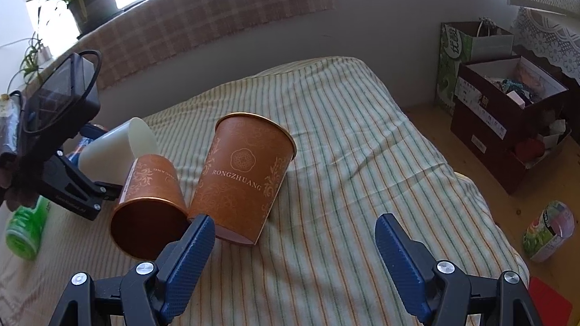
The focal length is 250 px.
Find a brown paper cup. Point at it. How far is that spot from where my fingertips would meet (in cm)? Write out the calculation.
Where the fingertips would meet: pixel (297, 219), depth ~ 12.9 cm
Brown paper cup: pixel (251, 151), depth ~ 16.9 cm
Forward = object depth - fingertip depth = 16.9 - 12.9 = 4.0 cm
Right of the fingertips ~ -3.1 cm
Down from the fingertips ~ -3.5 cm
Total distance = sqrt(forward**2 + right**2 + down**2) = sqrt(4.0**2 + (-3.1)**2 + (-3.5)**2) = 6.2 cm
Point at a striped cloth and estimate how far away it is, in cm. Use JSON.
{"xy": [299, 320], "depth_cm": 13.2}
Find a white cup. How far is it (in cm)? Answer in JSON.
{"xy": [108, 157], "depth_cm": 21.2}
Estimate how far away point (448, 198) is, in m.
0.17
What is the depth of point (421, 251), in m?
0.08
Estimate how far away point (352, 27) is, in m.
0.47
